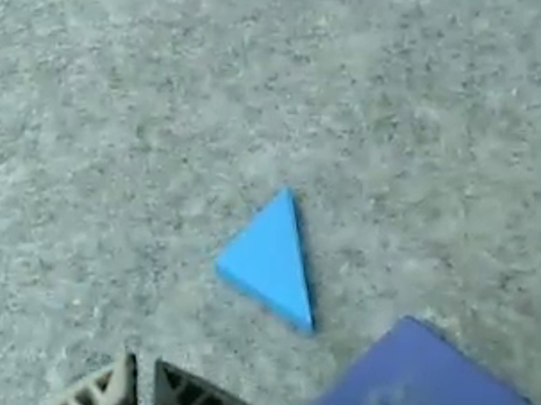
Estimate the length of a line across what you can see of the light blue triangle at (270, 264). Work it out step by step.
True span ≈ 2.5 cm
Endpoints: (219, 272), (305, 259)
Apparent span = sqrt((305 - 219)^2 + (272 - 259)^2) = 87 px
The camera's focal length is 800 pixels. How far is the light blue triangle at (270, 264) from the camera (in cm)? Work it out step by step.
Depth = focal length * true span / apparent span = 800 * 2.5 / 87 = 23.0 cm
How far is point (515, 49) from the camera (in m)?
0.263
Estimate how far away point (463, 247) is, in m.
0.226
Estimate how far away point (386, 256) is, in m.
0.229
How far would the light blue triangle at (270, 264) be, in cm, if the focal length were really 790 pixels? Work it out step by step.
Depth = focal length * true span / apparent span = 790 * 2.5 / 87 = 22.7 cm
